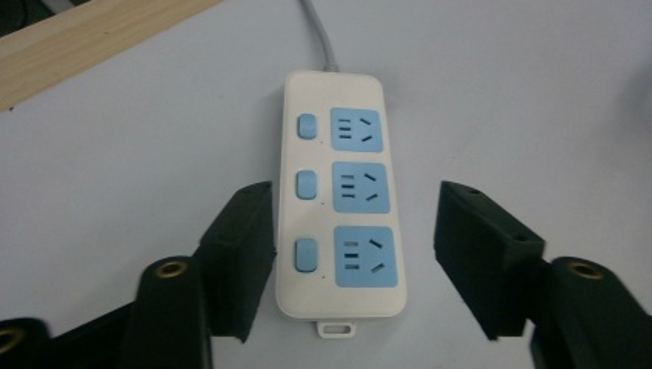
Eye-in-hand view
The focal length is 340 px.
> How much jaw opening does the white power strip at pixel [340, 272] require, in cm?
7.0 centimetres.
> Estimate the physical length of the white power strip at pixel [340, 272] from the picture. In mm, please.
175 millimetres.
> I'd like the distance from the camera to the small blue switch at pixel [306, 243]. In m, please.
0.187 metres.
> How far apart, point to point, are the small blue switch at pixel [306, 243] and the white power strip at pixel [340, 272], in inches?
1.0 inches.
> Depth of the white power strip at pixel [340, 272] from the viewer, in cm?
18.4 centimetres.
